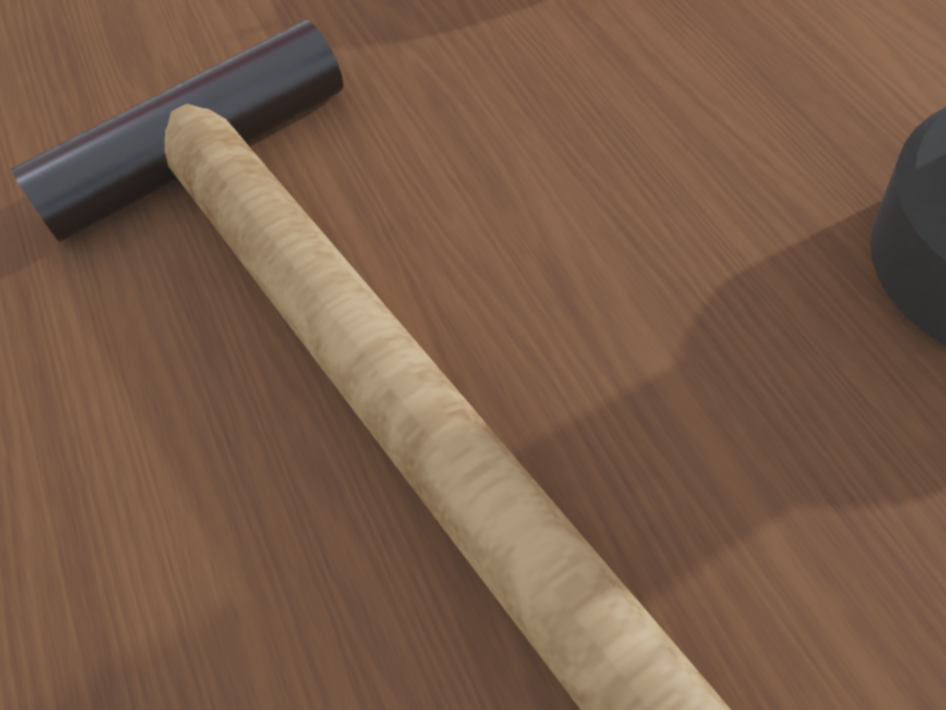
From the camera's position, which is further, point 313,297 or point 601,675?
point 313,297

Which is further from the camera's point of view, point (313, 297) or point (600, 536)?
point (313, 297)

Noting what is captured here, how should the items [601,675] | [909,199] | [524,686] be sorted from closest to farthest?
[601,675] < [524,686] < [909,199]

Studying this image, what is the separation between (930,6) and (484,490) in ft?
0.831

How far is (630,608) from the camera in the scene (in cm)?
19.9

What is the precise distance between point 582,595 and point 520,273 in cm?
11.4

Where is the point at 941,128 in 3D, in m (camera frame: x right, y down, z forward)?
(0.127, -0.062, 0.252)

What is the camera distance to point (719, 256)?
0.916 ft

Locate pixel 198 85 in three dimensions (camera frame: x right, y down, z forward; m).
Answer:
(-0.091, -0.089, 0.308)

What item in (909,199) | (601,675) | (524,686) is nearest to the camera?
(601,675)

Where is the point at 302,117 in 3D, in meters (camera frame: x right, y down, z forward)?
(-0.061, -0.085, 0.333)

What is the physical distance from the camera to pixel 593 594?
0.655 ft

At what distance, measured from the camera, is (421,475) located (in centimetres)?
22.5

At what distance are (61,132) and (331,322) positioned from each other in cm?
16.4

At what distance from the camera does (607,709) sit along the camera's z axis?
19.0 cm

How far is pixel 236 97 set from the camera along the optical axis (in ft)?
1.013

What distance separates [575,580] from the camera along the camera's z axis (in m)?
0.202

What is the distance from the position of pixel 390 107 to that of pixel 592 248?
98 mm

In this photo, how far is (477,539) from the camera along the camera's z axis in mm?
213

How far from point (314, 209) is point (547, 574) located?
0.517 feet

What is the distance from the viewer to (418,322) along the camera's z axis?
27.7 centimetres

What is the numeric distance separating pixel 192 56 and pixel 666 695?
0.292 meters
